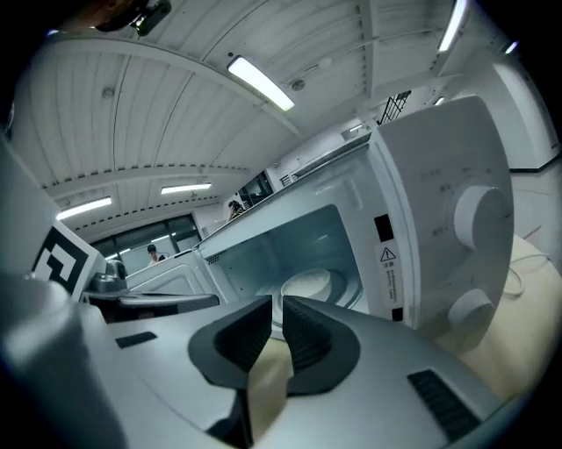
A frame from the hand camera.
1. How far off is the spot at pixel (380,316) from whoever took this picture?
about 0.11 m
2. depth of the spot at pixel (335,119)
about 2.44 m
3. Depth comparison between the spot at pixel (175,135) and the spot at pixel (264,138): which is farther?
the spot at pixel (264,138)
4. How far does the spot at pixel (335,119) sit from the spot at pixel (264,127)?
about 1.69 m
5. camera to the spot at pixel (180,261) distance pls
about 0.24 m
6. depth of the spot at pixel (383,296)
about 0.11 m
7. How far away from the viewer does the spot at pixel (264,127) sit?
about 2.41 m
